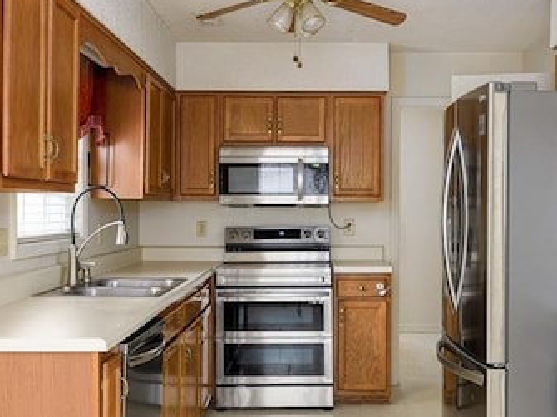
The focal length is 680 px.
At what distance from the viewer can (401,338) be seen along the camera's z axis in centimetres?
673

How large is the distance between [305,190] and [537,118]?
2179 mm

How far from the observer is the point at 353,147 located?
462cm

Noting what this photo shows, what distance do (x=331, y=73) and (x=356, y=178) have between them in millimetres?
734

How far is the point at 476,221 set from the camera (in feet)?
8.68

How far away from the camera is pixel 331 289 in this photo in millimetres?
4348

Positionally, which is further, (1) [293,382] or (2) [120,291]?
(1) [293,382]

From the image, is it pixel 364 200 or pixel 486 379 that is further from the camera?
pixel 364 200

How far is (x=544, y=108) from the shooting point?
2.51 m

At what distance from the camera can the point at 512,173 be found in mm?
2512

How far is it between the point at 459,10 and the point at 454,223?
1.56 metres

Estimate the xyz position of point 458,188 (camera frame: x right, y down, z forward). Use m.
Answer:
(0.76, -0.08, 2.87)

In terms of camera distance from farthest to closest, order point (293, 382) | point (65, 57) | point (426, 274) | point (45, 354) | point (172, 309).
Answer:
point (426, 274) → point (293, 382) → point (172, 309) → point (65, 57) → point (45, 354)

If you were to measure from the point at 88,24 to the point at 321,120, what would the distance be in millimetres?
2136

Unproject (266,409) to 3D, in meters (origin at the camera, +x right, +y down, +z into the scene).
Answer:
(-0.07, 1.30, 4.37)

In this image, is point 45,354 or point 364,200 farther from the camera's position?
point 364,200

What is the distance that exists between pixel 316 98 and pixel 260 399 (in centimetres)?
203

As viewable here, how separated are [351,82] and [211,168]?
3.68ft

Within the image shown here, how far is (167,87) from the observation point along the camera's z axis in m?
4.36

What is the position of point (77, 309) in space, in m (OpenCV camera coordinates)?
(-0.74, 0.37, 2.51)

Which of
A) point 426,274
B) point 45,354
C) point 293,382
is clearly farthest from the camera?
point 426,274

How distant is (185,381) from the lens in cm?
329

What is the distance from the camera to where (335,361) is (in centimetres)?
445
